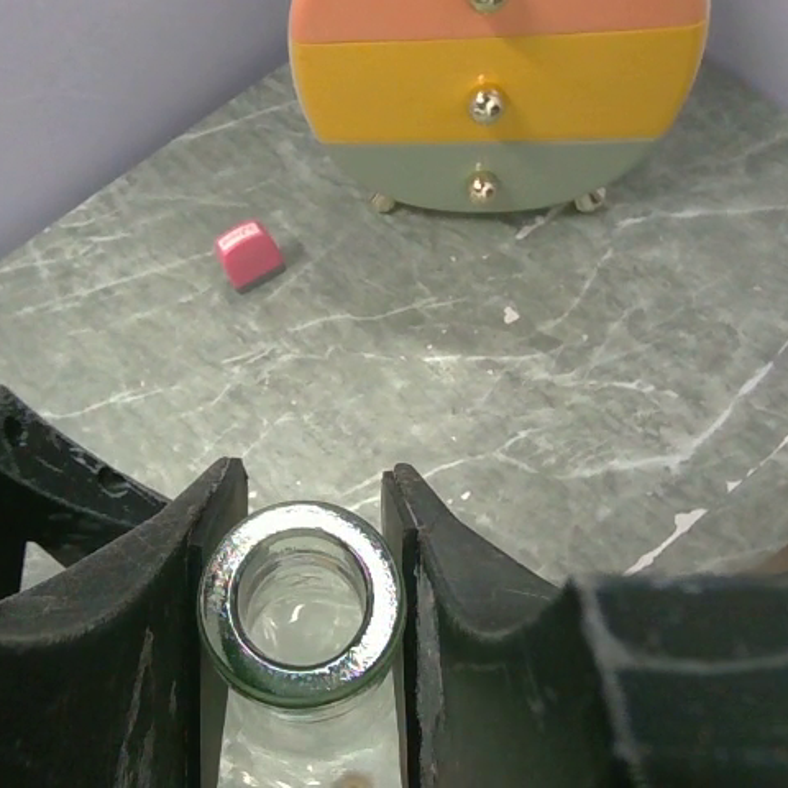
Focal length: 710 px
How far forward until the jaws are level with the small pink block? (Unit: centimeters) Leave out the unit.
32.8
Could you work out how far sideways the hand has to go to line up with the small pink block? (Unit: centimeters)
6.6 left
